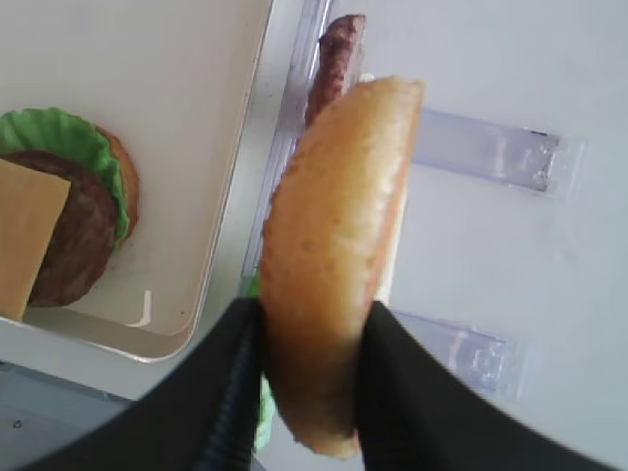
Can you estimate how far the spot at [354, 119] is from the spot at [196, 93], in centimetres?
26.3
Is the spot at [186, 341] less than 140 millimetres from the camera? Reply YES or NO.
NO
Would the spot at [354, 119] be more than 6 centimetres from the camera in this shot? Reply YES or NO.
YES
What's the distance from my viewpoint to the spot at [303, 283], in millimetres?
100
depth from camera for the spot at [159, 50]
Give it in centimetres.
34.7
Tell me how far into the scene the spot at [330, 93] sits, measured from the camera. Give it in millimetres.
242
